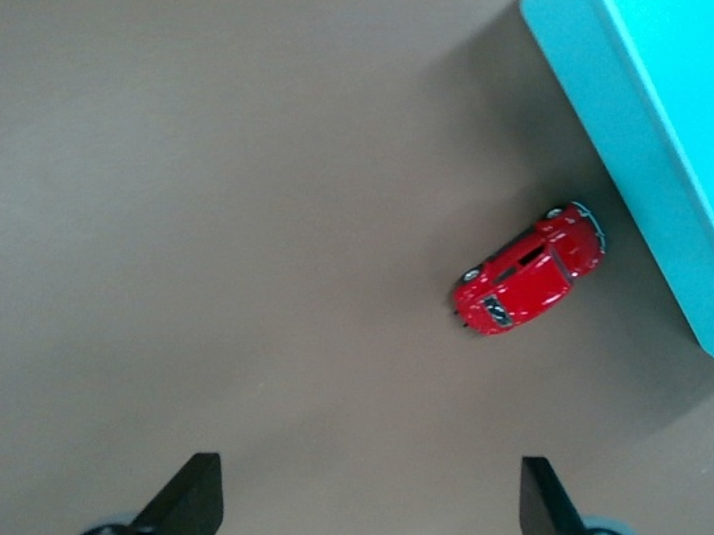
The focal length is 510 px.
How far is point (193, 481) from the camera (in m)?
0.131
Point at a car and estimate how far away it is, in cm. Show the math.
Location: (521, 280)
Edges: (463, 322), (598, 224)
Size in pixels = sqrt((598 - 463)**2 + (322 - 224)**2) = 167 px
Physical size ~ 11.1 cm
Depth = focal length * physical size / size in pixels = 510 * 11.1 / 167 = 33.9 cm
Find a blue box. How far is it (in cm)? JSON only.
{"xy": [692, 68], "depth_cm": 33.4}
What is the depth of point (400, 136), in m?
0.317
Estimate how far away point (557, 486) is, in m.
0.129
